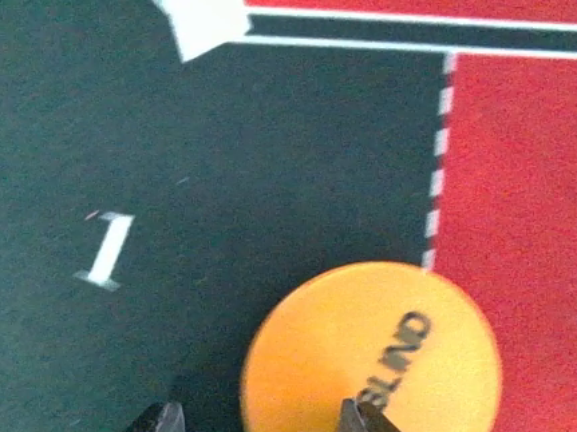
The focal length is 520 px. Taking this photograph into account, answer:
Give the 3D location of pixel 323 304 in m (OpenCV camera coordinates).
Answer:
(0.006, 0.016, 0.095)

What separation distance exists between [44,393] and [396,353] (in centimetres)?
6.5

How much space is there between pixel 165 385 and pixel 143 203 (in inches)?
1.34

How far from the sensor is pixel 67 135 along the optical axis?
9.0 centimetres

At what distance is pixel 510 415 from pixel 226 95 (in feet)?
0.275

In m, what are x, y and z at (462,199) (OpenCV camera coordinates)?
(0.033, -0.003, 0.102)

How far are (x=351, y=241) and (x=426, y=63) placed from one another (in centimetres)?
3.5

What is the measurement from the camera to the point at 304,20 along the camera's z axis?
9.6 centimetres

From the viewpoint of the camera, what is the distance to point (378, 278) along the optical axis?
3.80 inches

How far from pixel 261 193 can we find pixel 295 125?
14mm

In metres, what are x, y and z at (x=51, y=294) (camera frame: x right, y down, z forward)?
(-0.043, 0.014, 0.090)

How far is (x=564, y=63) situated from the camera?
104 millimetres

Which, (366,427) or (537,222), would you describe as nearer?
(366,427)

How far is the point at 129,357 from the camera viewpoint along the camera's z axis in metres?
0.093

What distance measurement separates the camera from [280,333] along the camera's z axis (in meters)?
0.094

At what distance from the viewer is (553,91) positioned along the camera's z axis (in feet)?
0.340

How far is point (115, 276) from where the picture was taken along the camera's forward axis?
92mm

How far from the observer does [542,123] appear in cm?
10.4

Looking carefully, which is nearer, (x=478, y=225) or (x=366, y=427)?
(x=366, y=427)

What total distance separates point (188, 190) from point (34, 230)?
0.092 ft
